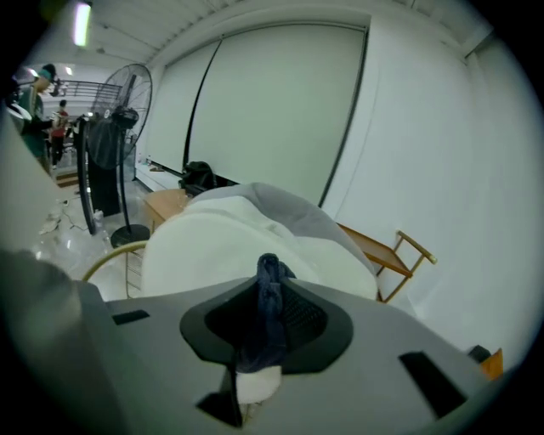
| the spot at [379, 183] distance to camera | 0.623 metres. |
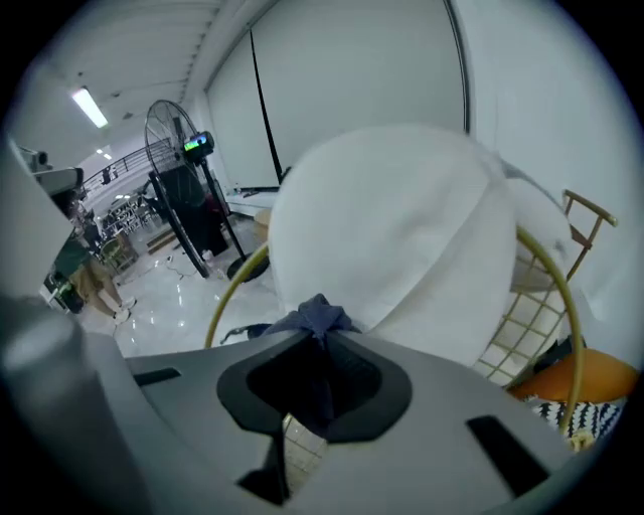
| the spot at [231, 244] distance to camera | 1.750 metres. |
